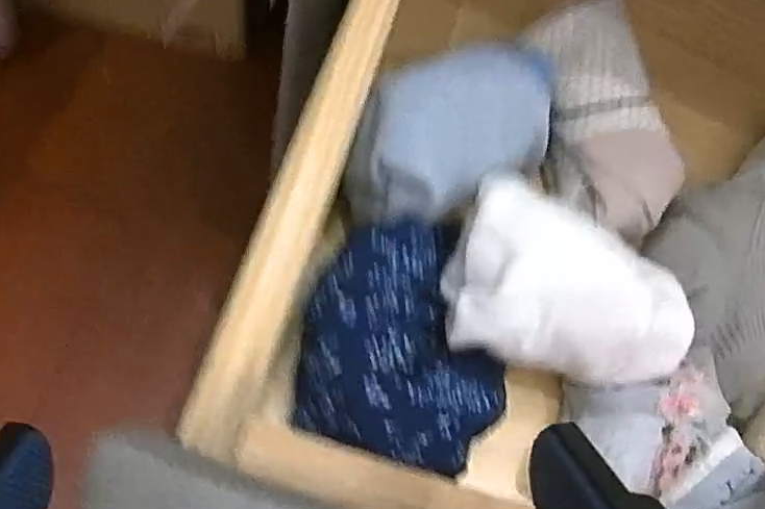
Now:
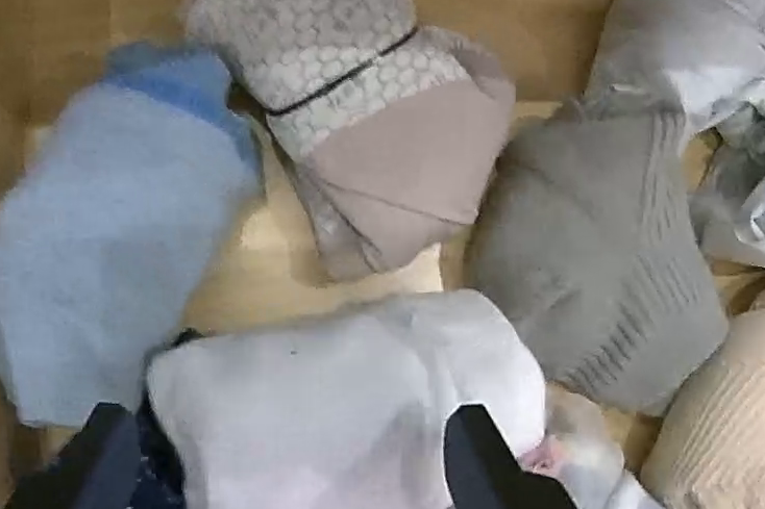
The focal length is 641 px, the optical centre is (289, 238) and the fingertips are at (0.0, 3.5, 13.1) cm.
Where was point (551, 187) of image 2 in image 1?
[698, 224]
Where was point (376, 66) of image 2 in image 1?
[628, 107]
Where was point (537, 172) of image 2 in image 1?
[690, 215]
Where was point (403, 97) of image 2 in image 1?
[639, 128]
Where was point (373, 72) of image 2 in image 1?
[626, 109]
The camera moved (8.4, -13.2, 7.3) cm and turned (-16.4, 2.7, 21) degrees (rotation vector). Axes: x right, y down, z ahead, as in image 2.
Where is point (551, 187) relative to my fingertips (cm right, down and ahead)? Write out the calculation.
Same point in image 1: (698, 224)
Lens distortion: too large to triangulate
Depth by eye: about 16.5 cm
Right of the camera: about 7.2 cm
Down from the camera: about -1.4 cm
From the fingertips = (right, down, depth) - fingertips = (7.2, -1.4, 16.5) - (0.0, 3.5, 13.1) = (7.2, -4.9, 3.4) cm
Is that point where the fingertips would close? no
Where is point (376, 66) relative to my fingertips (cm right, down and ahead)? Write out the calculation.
Same point in image 1: (628, 107)
Lens distortion: too large to triangulate
Depth by eye: about 15.1 cm
Right of the camera: about 2.1 cm
Down from the camera: about -4.2 cm
From the fingertips = (right, down, depth) - fingertips = (2.1, -4.2, 15.1) - (0.0, 3.5, 13.1) = (2.1, -7.7, 2.0) cm
Is that point where the fingertips would close? no
